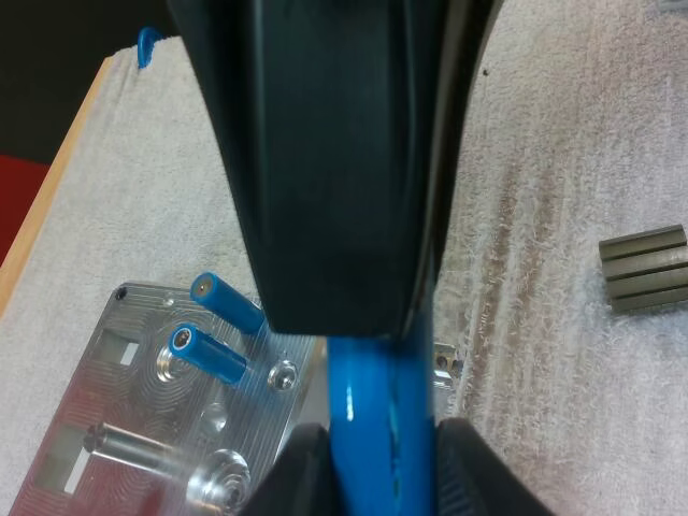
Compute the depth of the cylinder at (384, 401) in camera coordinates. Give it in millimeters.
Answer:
91 millimeters
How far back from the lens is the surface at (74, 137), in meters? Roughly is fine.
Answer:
0.71 meters
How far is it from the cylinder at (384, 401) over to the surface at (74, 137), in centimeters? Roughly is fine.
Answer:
71 centimeters
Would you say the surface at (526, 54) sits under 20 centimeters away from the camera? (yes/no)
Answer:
no
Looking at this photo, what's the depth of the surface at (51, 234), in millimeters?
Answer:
641 millimeters
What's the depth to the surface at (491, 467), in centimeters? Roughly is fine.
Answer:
8 centimeters
